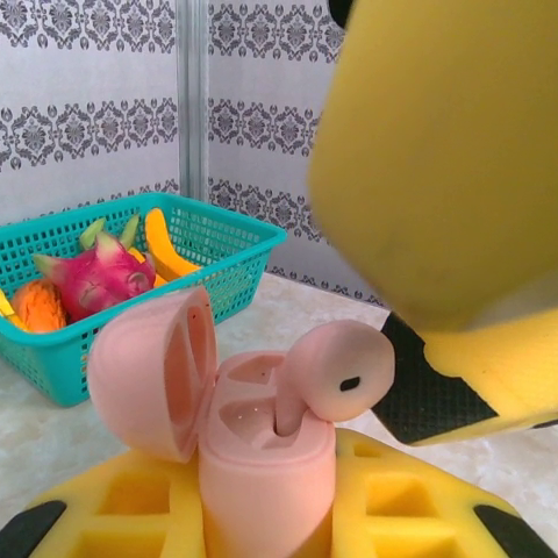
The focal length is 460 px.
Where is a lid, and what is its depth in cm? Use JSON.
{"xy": [152, 363], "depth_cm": 5.9}
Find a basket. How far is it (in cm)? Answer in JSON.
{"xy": [227, 243], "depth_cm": 63.9}
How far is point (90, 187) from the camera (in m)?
0.649
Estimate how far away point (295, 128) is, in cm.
69.5
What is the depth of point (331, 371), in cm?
6.8
